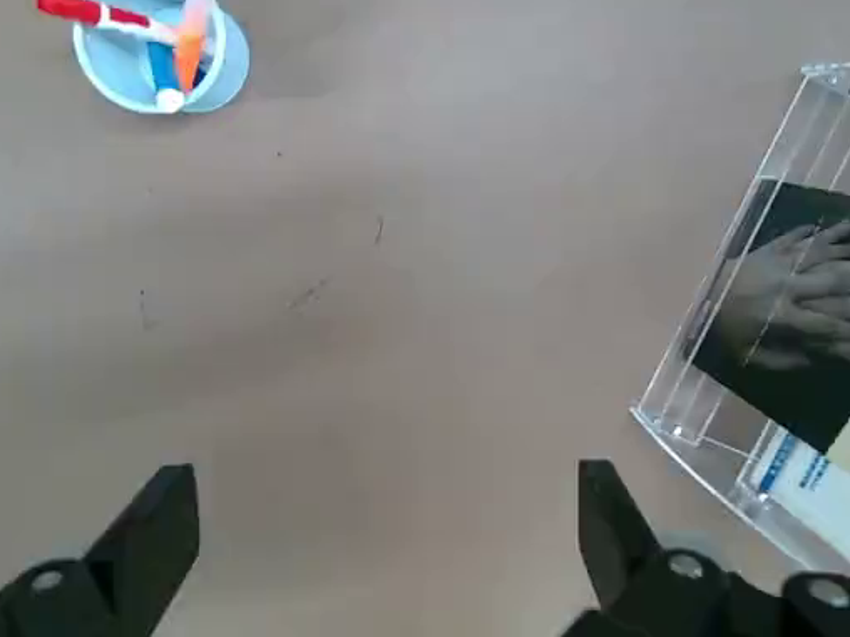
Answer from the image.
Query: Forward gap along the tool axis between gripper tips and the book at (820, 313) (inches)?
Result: 10.9 inches
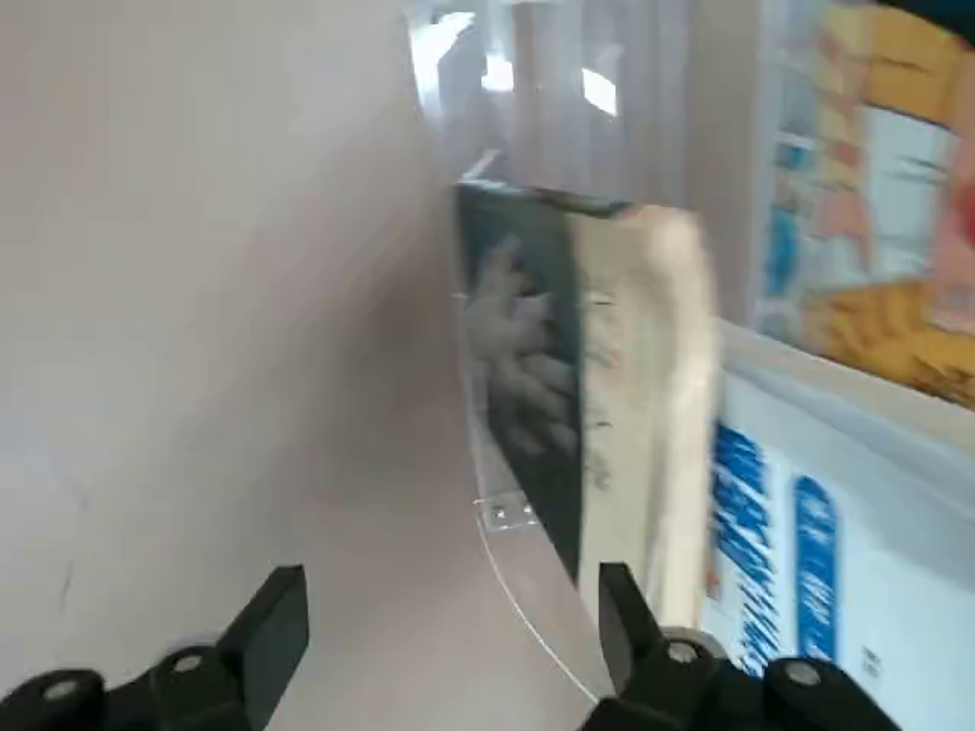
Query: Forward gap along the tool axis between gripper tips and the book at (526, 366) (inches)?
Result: 5.3 inches
